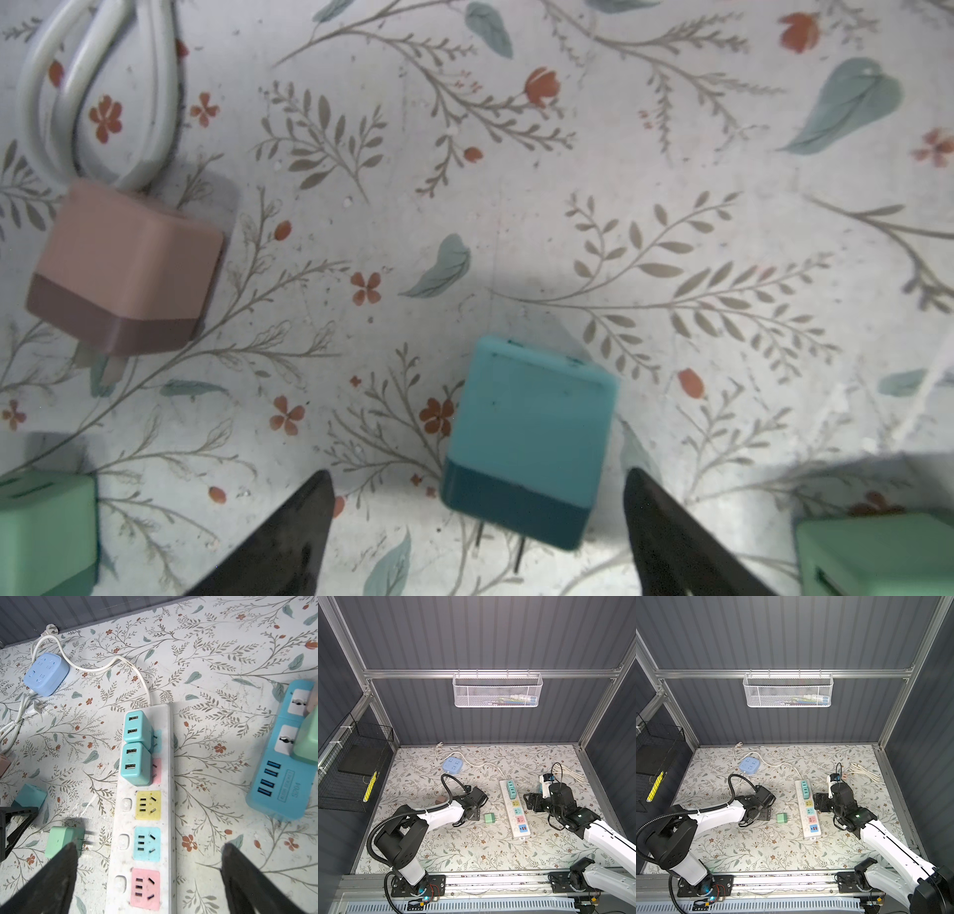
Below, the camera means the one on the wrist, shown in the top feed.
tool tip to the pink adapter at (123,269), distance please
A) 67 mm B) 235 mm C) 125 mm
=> C)
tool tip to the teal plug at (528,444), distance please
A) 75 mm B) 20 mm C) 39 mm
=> B)
